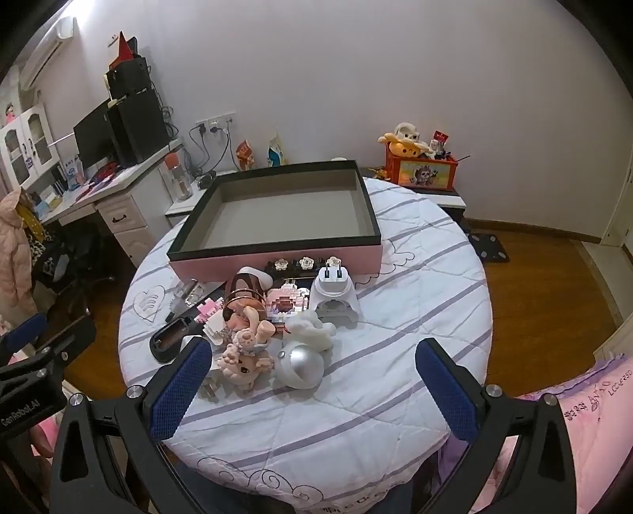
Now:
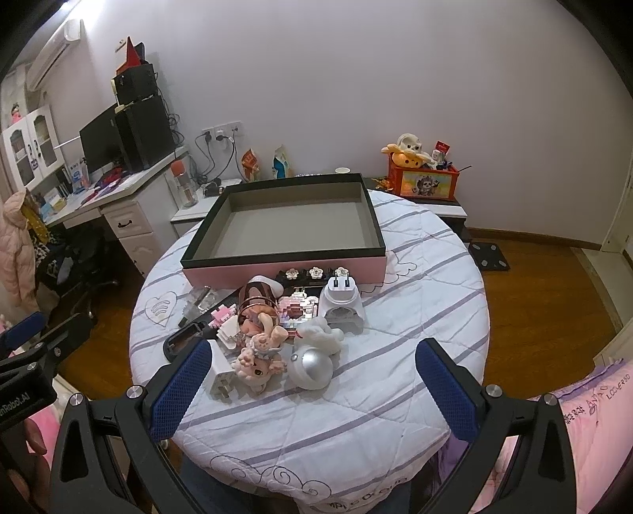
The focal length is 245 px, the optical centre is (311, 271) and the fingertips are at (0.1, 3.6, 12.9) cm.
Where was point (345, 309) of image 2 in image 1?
[337, 301]
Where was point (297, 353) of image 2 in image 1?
[284, 349]
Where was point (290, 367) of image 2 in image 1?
[277, 364]
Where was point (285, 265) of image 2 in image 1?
[274, 255]
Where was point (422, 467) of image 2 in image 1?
[420, 467]
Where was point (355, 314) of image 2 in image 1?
[349, 307]
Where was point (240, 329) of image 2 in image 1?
[226, 324]
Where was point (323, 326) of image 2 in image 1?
[313, 321]
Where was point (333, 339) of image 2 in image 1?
[324, 334]
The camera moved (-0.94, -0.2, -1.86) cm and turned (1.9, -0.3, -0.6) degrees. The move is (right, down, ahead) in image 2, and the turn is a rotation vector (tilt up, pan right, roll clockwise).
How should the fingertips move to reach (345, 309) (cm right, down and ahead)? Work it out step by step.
In image 1: (337, 301)
Lens distortion: small
With the camera's turn undone = (337, 301) rotated by (-1.9, 0.3, 0.6) degrees = (338, 310)
Parallax in x = 338 − 345 = -7 px, too small to triangulate
Depth ≈ 26.7 cm
Right of the camera = (x − centre x) × depth / focal length = (345 − 311) × 26.7 / 245 = 3.7 cm
Down from the camera = (y − centre y) × depth / focal length = (309 − 271) × 26.7 / 245 = 4.1 cm
Offset = (right, down, depth) − fingertips = (3.7, 4.1, 26.7) − (0.1, 3.6, 12.9) = (3.6, 0.5, 13.8) cm
Would the fingertips close on that exact spot? no
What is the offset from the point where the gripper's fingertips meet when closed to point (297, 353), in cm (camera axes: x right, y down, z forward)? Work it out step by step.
In image 1: (284, 349)
Lens distortion: small
With the camera's turn undone = (284, 349) rotated by (-1.9, 0.3, 0.6) degrees = (284, 358)
Parallax in x = 284 − 297 = -13 px
Pixels from centre = 284 − 311 = -27 px
Depth = (focal length × move right − pixels from centre × move ahead) / parallax = (245 × (-0.94) − (-27) × (-1.86)) / (-13) = (-230.3 − 50.22) / (-13) = -280.52 / (-13) = 21.6 cm
Right of the camera ≈ -1.3 cm
Down from the camera ≈ 7.5 cm
Offset = (right, down, depth) − fingertips = (-1.3, 7.5, 21.6) − (0.1, 3.6, 12.9) = (-1.4, 3.9, 8.7) cm
Would the fingertips close on that exact spot? no
